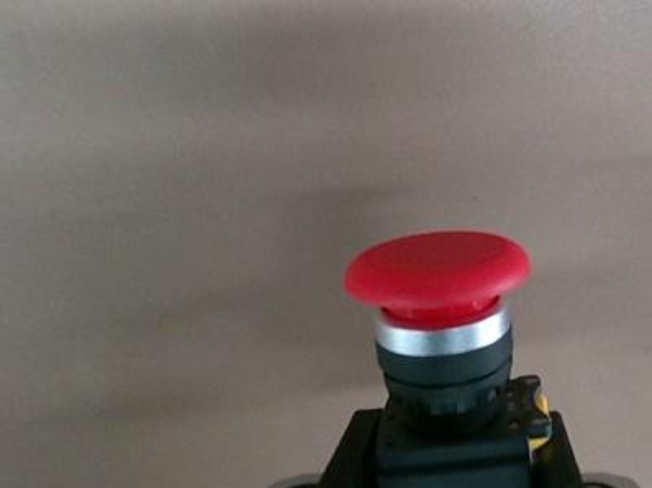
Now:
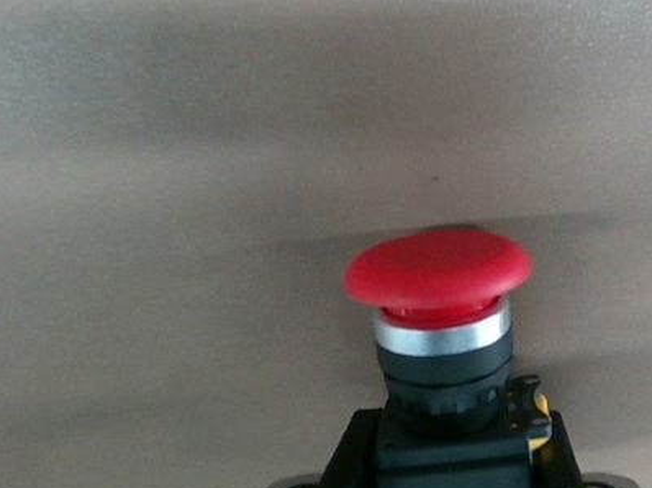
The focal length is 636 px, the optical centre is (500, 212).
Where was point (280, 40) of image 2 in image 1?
[377, 108]
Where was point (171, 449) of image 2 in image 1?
[288, 380]
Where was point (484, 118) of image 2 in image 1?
[507, 158]
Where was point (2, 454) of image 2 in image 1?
[174, 381]
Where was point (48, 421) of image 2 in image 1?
[206, 359]
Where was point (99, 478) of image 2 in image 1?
[237, 400]
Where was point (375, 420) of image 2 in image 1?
on the gripper
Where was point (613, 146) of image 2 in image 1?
[592, 177]
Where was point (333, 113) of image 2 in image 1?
[409, 155]
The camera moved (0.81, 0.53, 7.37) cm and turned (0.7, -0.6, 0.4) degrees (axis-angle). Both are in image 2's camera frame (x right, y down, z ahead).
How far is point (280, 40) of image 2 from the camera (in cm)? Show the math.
In image 1: (377, 108)
Lens distortion: small
Corrected for the turn = (377, 108) rotated by (-0.7, 0.6, -0.4) degrees = (383, 117)
Shift in x = 383 - 280 = 103 px
Pixels from centre = 383 - 500 = -117 px
Depth = (focal length · move right - pixels from centre · move ahead) / shift = (636 · 0.81 - (-117) · 7.37) / 103 = (515.16 - (-862.29)) / 103 = 1377.45 / 103 = 13.4 cm
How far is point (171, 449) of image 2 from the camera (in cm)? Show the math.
In image 1: (288, 380)
Lens distortion: small
Corrected for the turn = (288, 380) rotated by (-0.7, 0.6, -0.4) degrees = (296, 389)
Shift in x = 296 - 171 = 125 px
Pixels from centre = 296 - 500 = -204 px
Depth = (focal length · move right - pixels from centre · move ahead) / shift = (636 · 0.81 - (-204) · 7.37) / 125 = (515.16 - (-1503.48)) / 125 = 2018.64 / 125 = 16.1 cm
